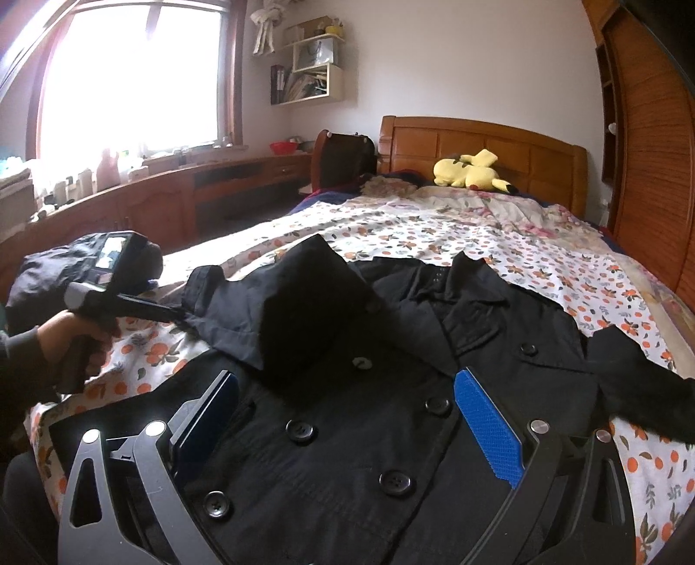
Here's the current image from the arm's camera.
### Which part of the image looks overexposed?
The window at upper left

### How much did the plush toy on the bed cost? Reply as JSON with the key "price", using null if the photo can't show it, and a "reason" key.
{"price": null, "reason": "The photo can't show what the toy cost."}

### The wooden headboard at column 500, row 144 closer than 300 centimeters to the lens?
yes

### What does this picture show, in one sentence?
A black coat with large buttons is spread out on a bed with a fruit-patterned cover, with gripper jaws in the foreground, a hand holding a device at the left, and a yellow plush toy near the wooden headboard.

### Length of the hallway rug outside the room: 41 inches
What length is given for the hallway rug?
The hallway rug is given as 41 inches long.

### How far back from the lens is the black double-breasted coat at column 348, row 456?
around 18.5 centimeters

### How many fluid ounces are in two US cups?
16 fluid ounces

